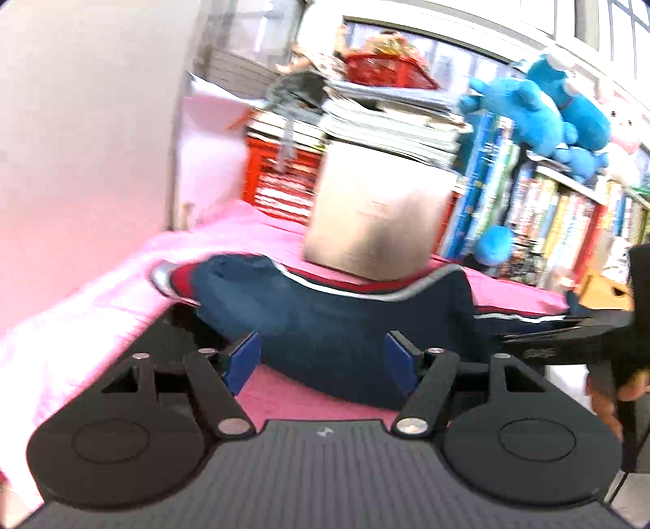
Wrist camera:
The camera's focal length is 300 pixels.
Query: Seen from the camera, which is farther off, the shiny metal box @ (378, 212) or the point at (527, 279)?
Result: Farther: the point at (527, 279)
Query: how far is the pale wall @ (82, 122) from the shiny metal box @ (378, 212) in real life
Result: approx 12.9 in
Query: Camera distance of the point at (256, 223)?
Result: The camera is 18.3 in from the point at (256, 223).
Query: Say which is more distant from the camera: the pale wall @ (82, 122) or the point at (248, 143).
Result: I'd go with the point at (248, 143).
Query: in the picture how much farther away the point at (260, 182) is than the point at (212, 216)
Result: The point at (260, 182) sits 2.6 in further back.
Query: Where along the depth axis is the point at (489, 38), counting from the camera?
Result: About 19.7 in.
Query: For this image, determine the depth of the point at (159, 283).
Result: Its depth is about 9.7 in.
